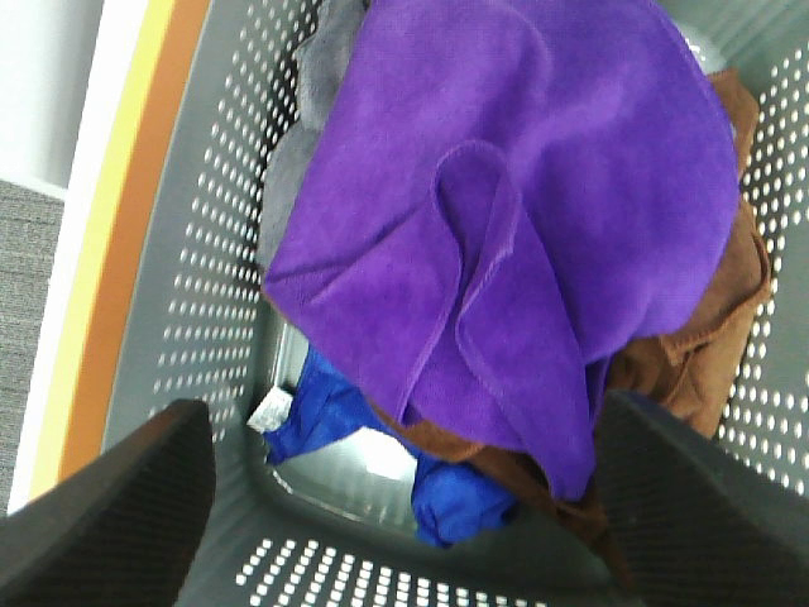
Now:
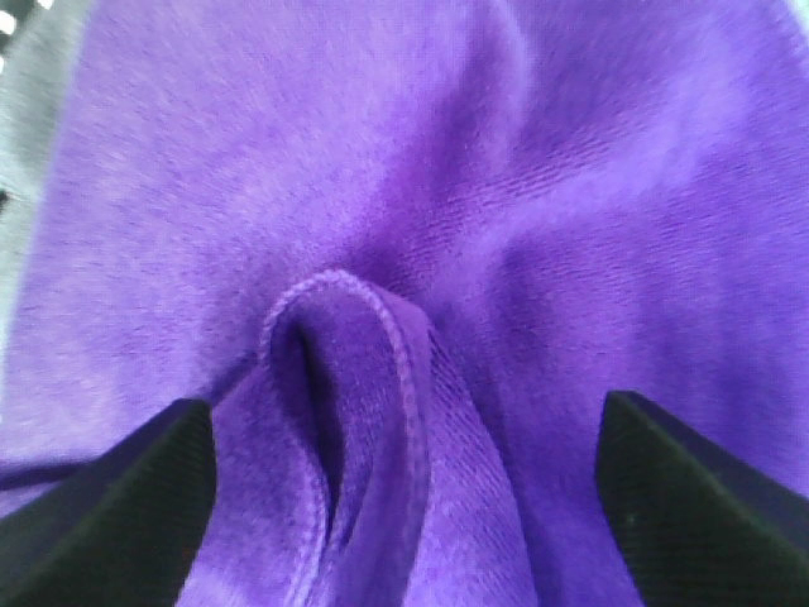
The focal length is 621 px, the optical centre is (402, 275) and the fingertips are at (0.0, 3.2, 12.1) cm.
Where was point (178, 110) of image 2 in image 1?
[394, 73]
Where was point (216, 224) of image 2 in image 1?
[406, 130]
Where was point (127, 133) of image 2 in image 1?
[372, 82]
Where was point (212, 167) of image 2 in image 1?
[406, 102]
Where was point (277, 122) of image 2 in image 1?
[435, 80]
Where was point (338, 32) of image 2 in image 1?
[463, 40]
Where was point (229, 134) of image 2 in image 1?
[414, 85]
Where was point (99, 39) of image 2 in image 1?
[364, 41]
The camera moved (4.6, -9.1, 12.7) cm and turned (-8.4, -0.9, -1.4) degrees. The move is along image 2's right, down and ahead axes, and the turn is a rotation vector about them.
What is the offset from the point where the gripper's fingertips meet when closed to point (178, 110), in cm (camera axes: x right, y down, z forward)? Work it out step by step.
Same point in image 1: (394, 73)
Lens distortion: small
Corrected for the turn = (394, 73) rotated by (8.4, 0.9, 1.4) degrees = (410, -34)
Shift in x = 410 − 178 = 232 px
Pixels from centre = 410 − 402 = 8 px
Depth = (focal length × move right − pixels from centre × move ahead) / shift = (621 × 4.6 − 8 × 12.7) / 232 = (2856.6 − 101.6) / 232 = 2755 / 232 = 11.9 cm
Right of the camera = (x − centre x) × depth / focal length = (178 − 402) × 11.9 / 621 = -4.3 cm
Down from the camera = (y − centre y) × depth / focal length = (110 − 275) × 11.9 / 621 = -3.2 cm
From the fingertips = (right, down, depth) − fingertips = (-4.3, -3.2, 11.9) − (0.0, 3.2, 12.1) = (-4.3, -6.4, -0.2) cm
Would the fingertips close on that exact spot? no
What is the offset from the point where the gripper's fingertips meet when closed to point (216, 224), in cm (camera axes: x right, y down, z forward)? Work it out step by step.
Same point in image 1: (406, 130)
Lens distortion: small
Corrected for the turn = (406, 130) rotated by (8.4, 0.9, 1.4) degrees = (421, 30)
Shift in x = 421 − 216 = 205 px
Pixels from centre = 421 − 402 = 19 px
Depth = (focal length × move right − pixels from centre × move ahead) / shift = (621 × 4.6 − 19 × 12.7) / 205 = (2856.6 − 241.3) / 205 = 2615.3 / 205 = 12.8 cm
Right of the camera = (x − centre x) × depth / focal length = (216 − 402) × 12.8 / 621 = -3.8 cm
Down from the camera = (y − centre y) × depth / focal length = (224 − 275) × 12.8 / 621 = -1.1 cm
From the fingertips = (right, down, depth) − fingertips = (-3.8, -1.1, 12.8) − (0.0, 3.2, 12.1) = (-3.8, -4.3, 0.7) cm
Would the fingertips close on that exact spot? no
